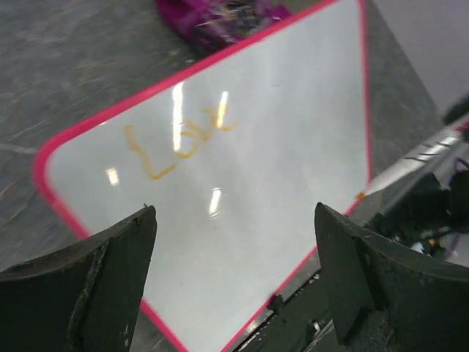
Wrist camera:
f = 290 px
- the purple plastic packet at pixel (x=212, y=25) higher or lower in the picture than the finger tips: higher
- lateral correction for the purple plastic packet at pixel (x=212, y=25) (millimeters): left 30
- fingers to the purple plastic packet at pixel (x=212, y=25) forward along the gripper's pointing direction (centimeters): 30.6
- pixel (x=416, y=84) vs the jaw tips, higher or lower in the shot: higher
